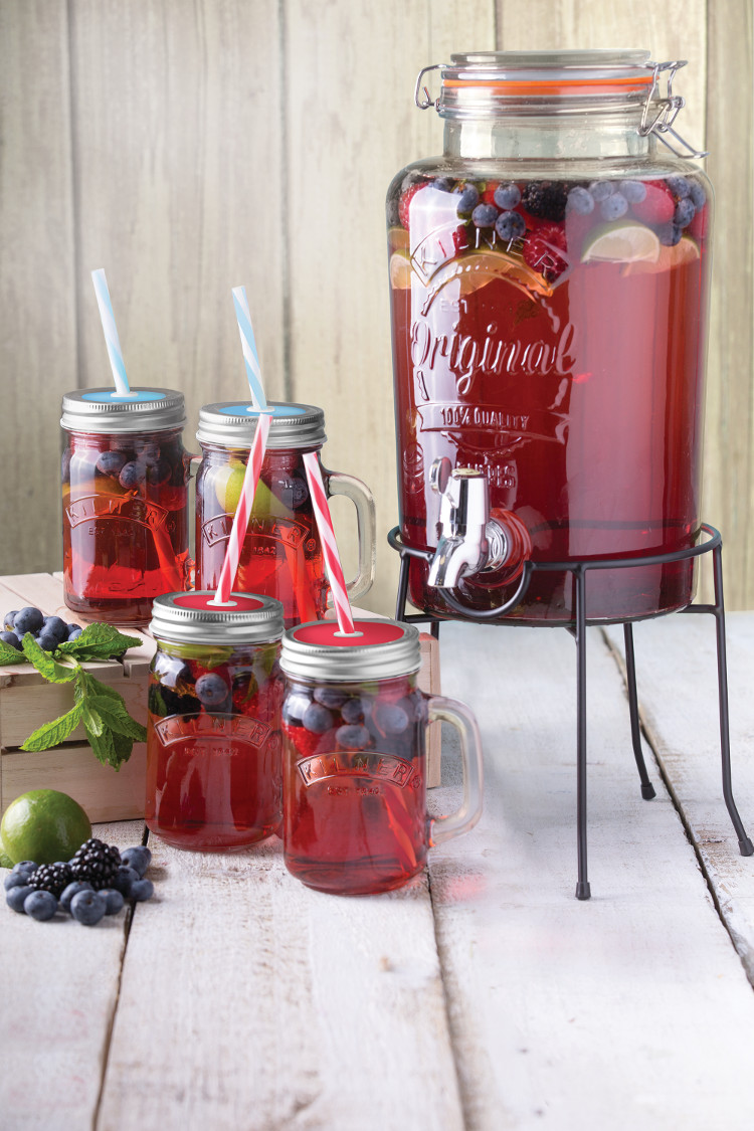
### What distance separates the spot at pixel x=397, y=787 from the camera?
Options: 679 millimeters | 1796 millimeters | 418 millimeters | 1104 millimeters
1104 millimeters

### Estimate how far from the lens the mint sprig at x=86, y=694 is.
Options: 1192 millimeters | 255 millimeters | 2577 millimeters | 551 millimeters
1192 millimeters

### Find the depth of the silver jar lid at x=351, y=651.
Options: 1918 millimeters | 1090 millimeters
1090 millimeters

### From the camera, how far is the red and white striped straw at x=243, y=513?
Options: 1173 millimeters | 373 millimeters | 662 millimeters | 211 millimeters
1173 millimeters

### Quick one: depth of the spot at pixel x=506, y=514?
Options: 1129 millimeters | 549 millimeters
1129 millimeters

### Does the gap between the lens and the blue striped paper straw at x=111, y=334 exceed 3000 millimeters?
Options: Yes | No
No

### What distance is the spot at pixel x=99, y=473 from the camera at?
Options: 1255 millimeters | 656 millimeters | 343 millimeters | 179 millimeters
1255 millimeters

